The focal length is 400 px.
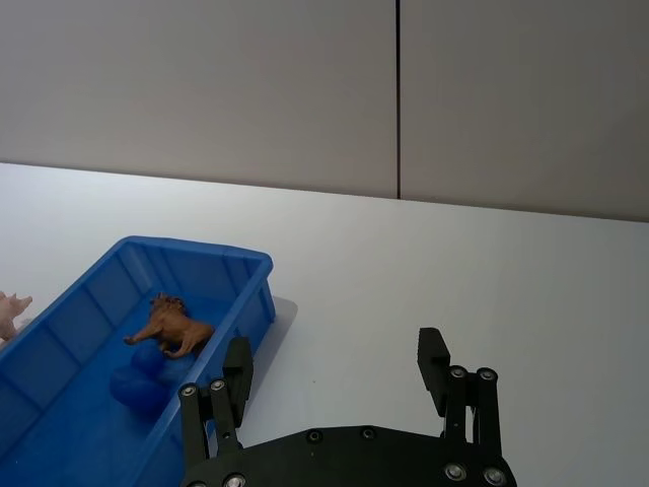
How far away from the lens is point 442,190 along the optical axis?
0.53 meters

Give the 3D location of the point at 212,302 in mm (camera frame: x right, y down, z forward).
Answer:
(-118, 63, 428)

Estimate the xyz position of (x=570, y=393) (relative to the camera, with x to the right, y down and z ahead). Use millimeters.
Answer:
(193, 116, 309)

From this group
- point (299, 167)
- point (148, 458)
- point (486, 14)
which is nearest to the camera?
point (148, 458)

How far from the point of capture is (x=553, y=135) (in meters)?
0.43

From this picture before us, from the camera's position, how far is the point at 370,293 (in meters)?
0.42

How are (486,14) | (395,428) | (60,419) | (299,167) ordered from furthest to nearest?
1. (299,167)
2. (486,14)
3. (60,419)
4. (395,428)

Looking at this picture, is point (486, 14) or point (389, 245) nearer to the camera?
point (486, 14)

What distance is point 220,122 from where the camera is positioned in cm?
58.3

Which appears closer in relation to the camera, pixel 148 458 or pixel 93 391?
pixel 148 458

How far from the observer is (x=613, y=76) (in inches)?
15.04

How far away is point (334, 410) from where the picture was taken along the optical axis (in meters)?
0.32

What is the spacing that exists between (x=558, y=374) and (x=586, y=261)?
0.15m

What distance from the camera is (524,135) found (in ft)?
1.46

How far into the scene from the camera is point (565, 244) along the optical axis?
44.0cm

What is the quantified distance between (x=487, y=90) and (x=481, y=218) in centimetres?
14.9

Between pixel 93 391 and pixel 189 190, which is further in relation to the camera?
pixel 189 190

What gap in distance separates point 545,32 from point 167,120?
510 millimetres

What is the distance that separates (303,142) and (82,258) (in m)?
0.34

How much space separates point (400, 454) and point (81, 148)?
31.35 inches

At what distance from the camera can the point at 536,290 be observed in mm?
394

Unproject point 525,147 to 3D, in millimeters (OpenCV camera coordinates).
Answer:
(232, -110, 453)

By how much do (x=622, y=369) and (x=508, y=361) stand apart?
86 millimetres
